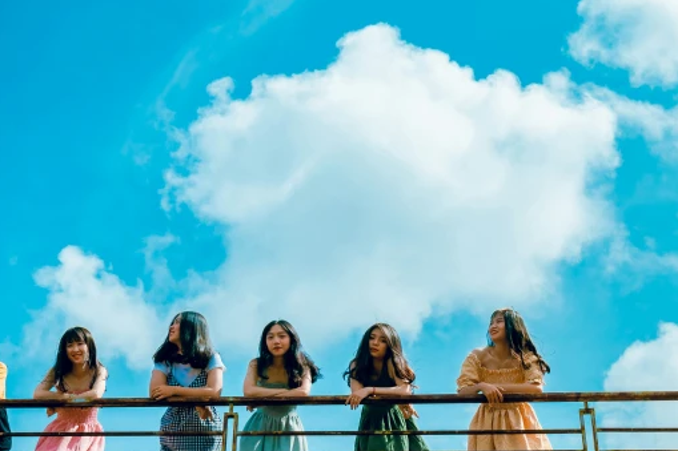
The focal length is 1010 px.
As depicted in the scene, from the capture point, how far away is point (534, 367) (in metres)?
8.06

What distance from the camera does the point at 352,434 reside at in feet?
24.5

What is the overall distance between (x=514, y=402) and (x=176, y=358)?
8.88 feet

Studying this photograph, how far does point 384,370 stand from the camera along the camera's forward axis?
315 inches

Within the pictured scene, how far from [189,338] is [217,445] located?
2.94ft

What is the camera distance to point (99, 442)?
8013 mm

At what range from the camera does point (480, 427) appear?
7.95 m

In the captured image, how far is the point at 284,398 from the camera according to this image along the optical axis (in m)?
7.66

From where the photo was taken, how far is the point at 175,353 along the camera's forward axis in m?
8.10

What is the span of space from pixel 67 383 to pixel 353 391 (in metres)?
2.38

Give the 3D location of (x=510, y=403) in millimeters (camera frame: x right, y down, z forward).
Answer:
(1341, 1399, 7927)

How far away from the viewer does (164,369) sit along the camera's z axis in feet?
26.5

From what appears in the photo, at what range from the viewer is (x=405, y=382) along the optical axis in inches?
313

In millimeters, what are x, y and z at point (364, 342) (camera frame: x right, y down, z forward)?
(202, 944, 8083)

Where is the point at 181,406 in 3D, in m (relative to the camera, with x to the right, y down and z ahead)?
(-1.24, 1.43, 7.86)

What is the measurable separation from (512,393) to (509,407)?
7.4 inches

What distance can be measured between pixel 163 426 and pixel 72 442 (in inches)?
30.7

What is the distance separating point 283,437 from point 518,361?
6.54 ft
